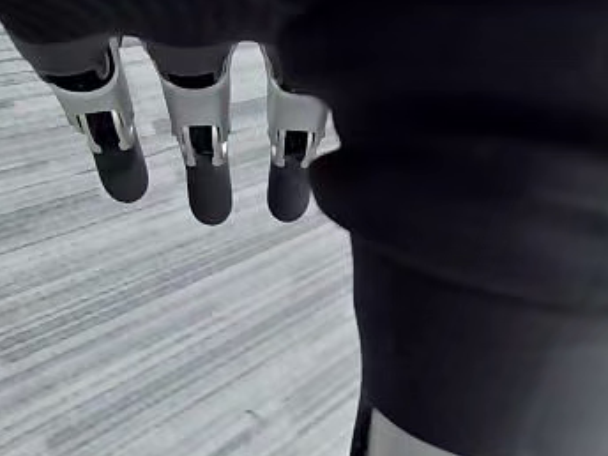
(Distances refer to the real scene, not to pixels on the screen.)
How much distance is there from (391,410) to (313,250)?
792 mm

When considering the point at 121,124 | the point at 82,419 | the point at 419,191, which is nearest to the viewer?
the point at 419,191

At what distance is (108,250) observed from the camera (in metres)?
0.67

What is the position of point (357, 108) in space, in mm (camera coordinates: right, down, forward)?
(6, -13, 61)

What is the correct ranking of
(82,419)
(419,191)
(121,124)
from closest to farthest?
(419,191) → (121,124) → (82,419)

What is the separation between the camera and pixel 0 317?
58.3 cm

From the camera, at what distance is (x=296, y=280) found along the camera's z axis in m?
0.83

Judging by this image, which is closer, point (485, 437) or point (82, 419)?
point (485, 437)

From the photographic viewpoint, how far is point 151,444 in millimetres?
634

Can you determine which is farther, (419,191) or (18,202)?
(18,202)

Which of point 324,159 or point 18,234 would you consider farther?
point 18,234

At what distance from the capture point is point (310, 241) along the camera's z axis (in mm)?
863

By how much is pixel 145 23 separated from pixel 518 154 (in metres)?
0.06

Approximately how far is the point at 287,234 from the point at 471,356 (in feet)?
2.56

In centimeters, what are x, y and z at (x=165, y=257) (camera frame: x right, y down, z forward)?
(-18.4, 4.0, 71.2)

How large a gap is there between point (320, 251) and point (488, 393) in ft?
2.66

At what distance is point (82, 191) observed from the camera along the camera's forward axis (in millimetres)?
678

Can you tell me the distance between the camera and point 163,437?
2.110ft

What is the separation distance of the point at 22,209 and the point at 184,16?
634 millimetres

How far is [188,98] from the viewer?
0.16 meters

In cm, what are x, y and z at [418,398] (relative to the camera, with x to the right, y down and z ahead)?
(1.4, 2.2, 6.5)

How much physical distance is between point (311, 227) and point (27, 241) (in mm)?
416

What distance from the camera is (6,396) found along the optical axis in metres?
0.56
